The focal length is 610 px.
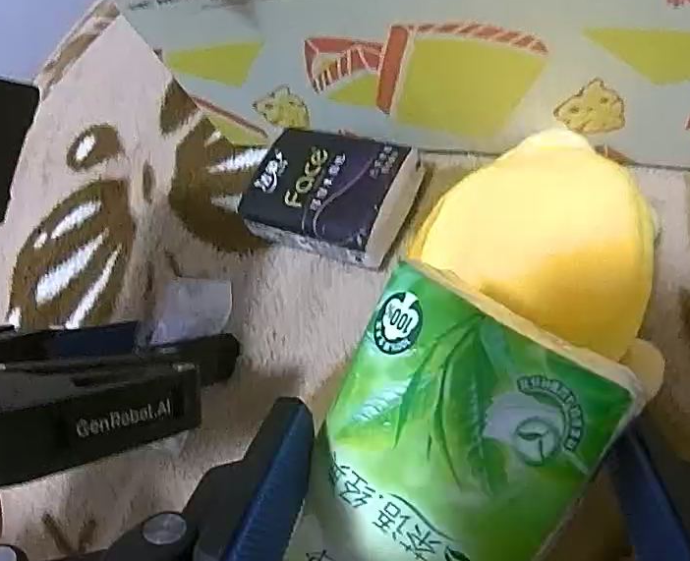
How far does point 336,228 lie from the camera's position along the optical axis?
0.22 meters

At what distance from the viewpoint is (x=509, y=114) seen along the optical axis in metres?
0.20

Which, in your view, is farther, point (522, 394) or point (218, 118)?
point (218, 118)

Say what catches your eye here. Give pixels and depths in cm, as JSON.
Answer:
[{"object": "cardboard box", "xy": [462, 34], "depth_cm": 17.4}, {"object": "green tissue pack", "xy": [462, 468], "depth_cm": 9.5}, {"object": "yellow plush", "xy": [549, 242], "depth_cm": 16.2}, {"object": "black tissue pack", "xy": [328, 191], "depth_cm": 22.7}]

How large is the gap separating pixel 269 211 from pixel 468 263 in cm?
9.3

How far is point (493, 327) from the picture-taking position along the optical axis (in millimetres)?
96

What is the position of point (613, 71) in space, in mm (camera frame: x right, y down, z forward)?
(80, -64, 163)

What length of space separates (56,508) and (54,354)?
0.287 feet

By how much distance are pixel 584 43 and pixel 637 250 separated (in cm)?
6.3

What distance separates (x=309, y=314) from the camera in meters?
0.24

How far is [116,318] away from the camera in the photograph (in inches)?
11.42

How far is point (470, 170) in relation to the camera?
23.4 centimetres

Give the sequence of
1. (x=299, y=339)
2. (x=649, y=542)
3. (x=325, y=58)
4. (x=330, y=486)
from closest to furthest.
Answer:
(x=649, y=542) → (x=330, y=486) → (x=325, y=58) → (x=299, y=339)

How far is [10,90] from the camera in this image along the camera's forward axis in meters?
0.14

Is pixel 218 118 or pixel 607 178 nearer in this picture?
pixel 607 178

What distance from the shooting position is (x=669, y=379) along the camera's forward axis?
0.17 meters

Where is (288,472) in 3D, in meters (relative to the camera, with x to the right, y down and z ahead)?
(-0.011, 0.033, 0.101)

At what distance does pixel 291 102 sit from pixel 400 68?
0.195ft
